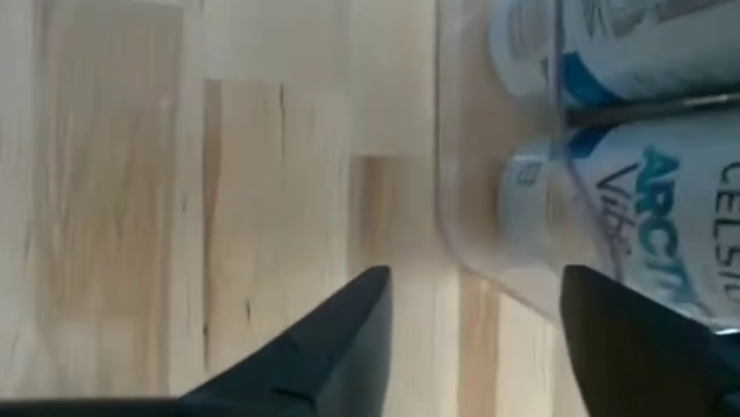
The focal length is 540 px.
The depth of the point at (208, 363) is 17.9 centimetres.
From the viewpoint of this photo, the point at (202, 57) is 17.2 centimetres away.
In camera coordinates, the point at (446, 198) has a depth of 20.0 centimetres.
